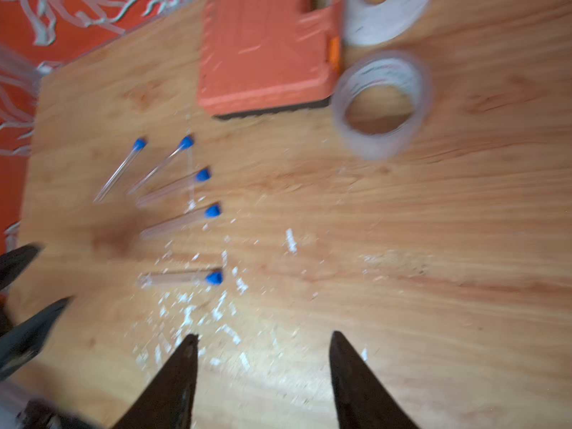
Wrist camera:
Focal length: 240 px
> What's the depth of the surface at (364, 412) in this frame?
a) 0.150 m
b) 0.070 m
b) 0.070 m
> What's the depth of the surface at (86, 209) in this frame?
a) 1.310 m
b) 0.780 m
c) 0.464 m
c) 0.464 m
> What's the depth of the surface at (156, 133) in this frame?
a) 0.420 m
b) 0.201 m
a) 0.420 m
